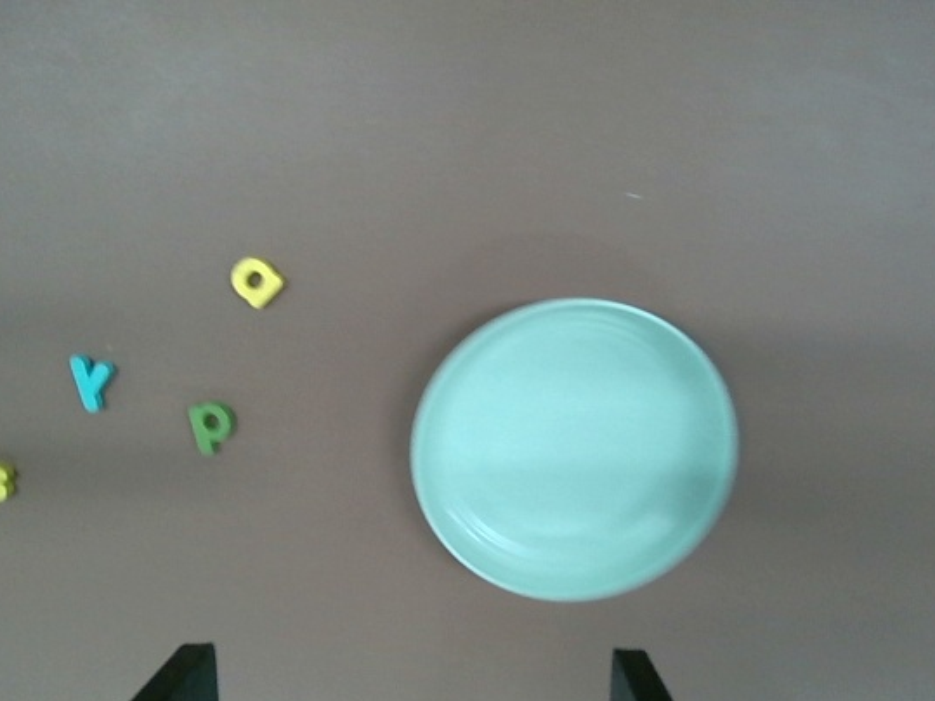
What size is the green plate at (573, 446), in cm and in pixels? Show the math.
Real size ≈ 20.2 cm
Edges: (410, 450), (738, 450)
Size in the image = 738 − 410 = 328 px
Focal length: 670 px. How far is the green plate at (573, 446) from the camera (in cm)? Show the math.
Distance from the camera = focal length × real size / size in the image = 670 × 20.2 / 328 = 41.3 cm
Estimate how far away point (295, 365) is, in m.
0.419
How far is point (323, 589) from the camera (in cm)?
47.0
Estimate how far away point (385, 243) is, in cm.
39.6
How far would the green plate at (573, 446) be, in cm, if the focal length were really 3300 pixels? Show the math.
Distance from the camera = focal length × real size / size in the image = 3300 × 20.2 / 328 = 203.2 cm
